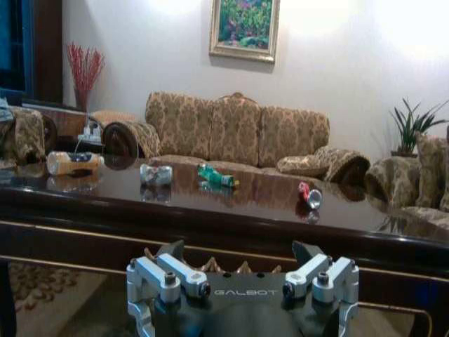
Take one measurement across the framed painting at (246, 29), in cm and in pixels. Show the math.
Real size ≈ 78.6 cm
Opposite edges: (211, 27), (277, 31)
Size in pixels = √((277 − 211)² + (31 − 27)²) = 66 px
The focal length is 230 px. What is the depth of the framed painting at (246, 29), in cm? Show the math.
Depth = focal length × real size ÷ size in pixels = 230 × 78.6 ÷ 66 = 273.9 cm
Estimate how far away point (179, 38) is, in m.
2.754
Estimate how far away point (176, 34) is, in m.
2.750
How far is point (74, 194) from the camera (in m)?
0.715
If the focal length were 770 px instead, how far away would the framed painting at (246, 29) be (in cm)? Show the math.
Depth = focal length × real size ÷ size in pixels = 770 × 78.6 ÷ 66 = 917.0 cm
